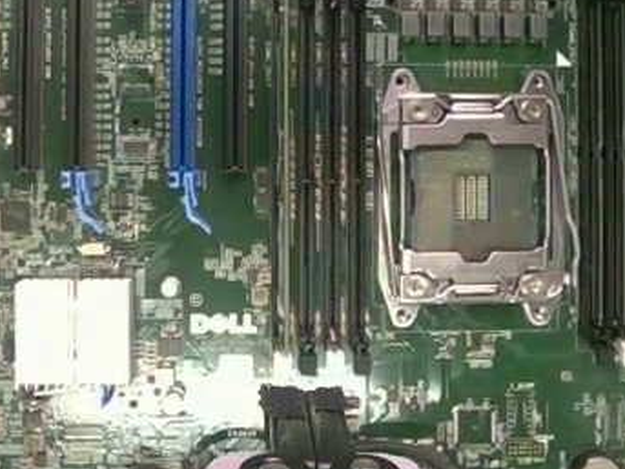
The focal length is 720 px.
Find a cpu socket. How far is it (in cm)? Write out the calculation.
Location: (476, 225)
Opposite edges: (477, 95), (477, 303)
Apparent size = 303 - 95 = 208 px
Real size: about 8.4 cm
Depth = focal length * real size / apparent size = 720 * 8.4 / 208 = 29.1 cm
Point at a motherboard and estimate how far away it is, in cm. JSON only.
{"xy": [305, 112], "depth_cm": 29.0}
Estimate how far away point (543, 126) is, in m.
0.287
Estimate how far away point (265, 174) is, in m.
0.291
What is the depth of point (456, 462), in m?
0.291
